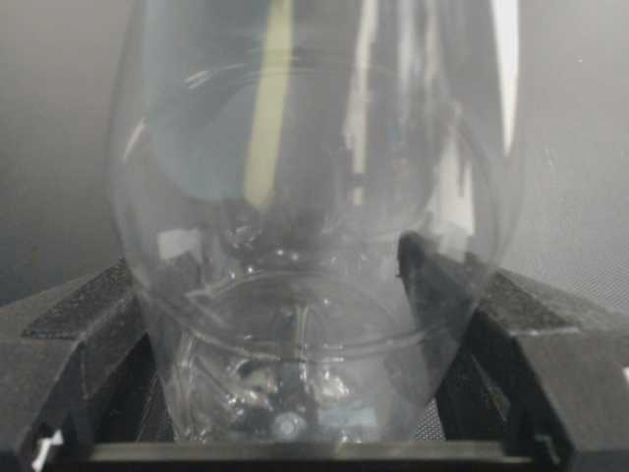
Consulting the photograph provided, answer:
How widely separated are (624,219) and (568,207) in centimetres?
1.9

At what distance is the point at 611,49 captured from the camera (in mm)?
236

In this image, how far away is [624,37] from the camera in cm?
23.8

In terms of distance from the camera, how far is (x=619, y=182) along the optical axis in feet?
0.70

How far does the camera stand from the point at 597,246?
202 millimetres

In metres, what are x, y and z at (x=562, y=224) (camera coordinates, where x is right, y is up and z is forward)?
(0.085, 0.002, 0.206)

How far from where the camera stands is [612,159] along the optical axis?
0.22 m

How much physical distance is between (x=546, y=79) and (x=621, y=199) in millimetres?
53

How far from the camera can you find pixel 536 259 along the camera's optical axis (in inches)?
7.87

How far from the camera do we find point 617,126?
0.730 ft

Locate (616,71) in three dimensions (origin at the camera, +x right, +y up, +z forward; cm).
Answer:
(11.7, 6.0, 23.3)

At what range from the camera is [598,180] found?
21.4 cm

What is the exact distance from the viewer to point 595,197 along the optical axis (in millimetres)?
211

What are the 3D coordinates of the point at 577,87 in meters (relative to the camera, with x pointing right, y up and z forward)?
(0.101, 0.053, 0.229)
